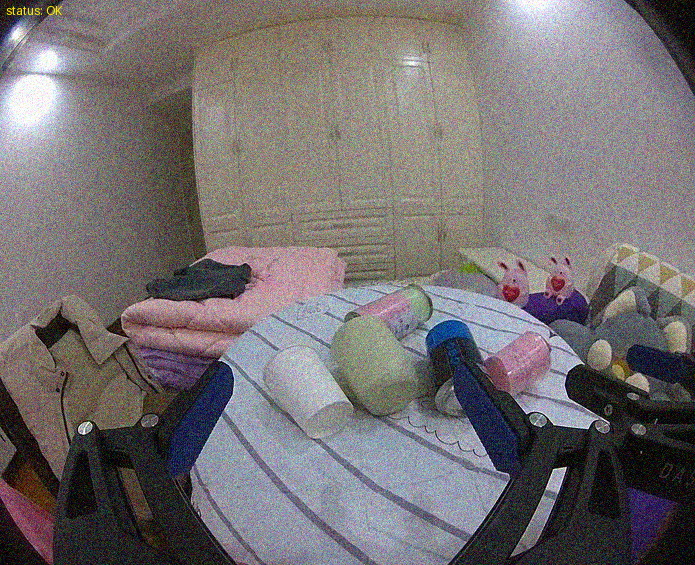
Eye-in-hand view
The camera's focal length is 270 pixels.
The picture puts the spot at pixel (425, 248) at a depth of seven feet.
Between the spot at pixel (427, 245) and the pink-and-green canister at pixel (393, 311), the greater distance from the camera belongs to the spot at pixel (427, 245).
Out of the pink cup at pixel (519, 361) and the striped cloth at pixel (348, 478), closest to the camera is the striped cloth.
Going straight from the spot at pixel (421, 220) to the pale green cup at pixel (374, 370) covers six feet.
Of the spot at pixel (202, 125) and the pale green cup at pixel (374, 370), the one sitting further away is the spot at pixel (202, 125).
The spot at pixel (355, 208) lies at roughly seven feet from the camera.
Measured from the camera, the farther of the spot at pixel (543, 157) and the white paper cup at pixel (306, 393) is the spot at pixel (543, 157).
